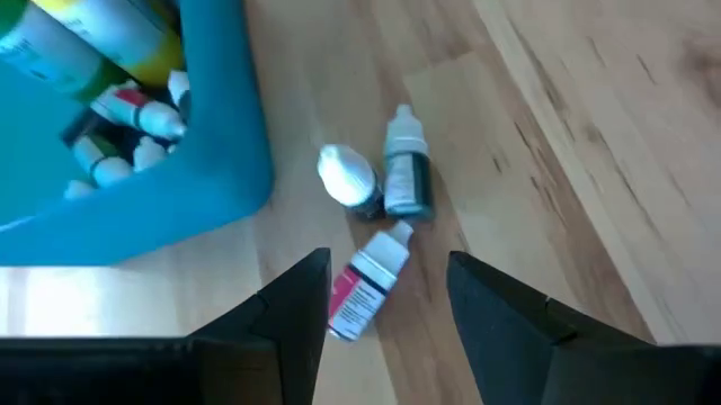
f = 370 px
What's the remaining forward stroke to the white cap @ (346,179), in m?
0.025
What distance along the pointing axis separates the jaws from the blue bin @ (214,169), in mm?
37
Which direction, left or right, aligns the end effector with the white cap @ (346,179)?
left
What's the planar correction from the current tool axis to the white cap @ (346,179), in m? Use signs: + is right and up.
[-0.016, 0.021]
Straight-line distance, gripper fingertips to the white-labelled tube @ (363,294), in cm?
2.5
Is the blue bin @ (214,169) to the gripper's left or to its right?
left
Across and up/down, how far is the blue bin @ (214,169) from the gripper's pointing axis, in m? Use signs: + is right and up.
[-0.066, 0.021]
